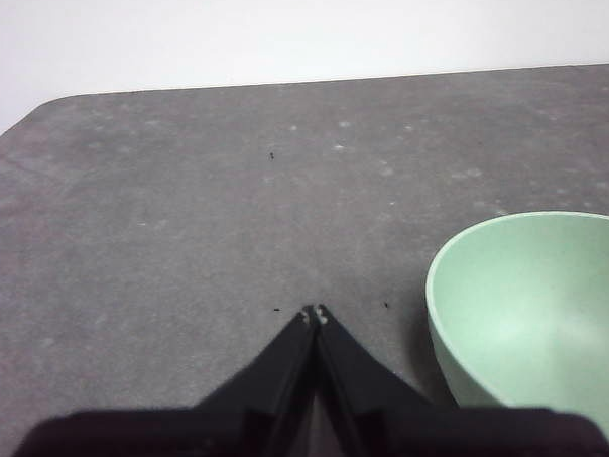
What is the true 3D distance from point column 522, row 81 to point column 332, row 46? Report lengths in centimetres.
Roughly 30.2cm in a straight line.

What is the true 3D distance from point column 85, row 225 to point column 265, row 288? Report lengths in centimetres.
Roughly 19.0cm in a straight line.

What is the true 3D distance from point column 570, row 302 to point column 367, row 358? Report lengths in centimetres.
Roughly 21.6cm in a straight line.

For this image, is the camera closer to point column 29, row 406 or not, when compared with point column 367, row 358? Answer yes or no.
no

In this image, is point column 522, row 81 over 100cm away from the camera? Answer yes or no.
no

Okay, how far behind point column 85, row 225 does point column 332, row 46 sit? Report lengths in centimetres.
About 32.6cm.

